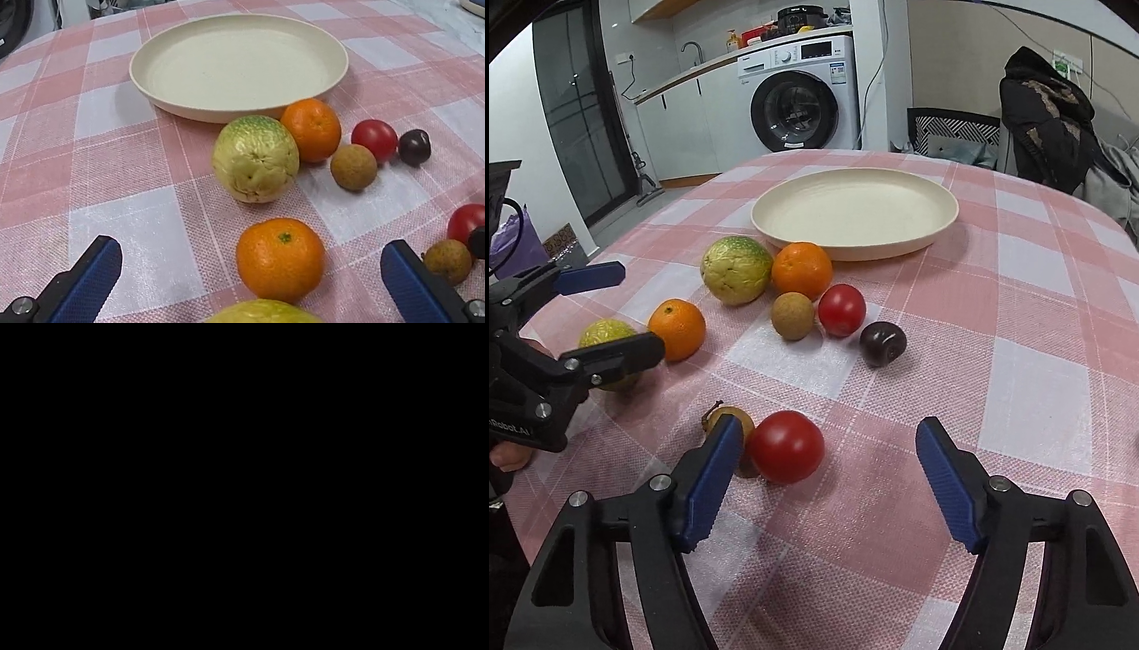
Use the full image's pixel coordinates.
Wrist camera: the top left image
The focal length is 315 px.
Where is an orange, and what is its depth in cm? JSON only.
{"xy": [280, 259], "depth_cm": 14.1}
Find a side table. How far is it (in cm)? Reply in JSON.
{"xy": [463, 33], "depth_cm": 78.3}
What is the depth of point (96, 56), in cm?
39.8
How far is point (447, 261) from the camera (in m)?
0.141
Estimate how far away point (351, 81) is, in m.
0.327
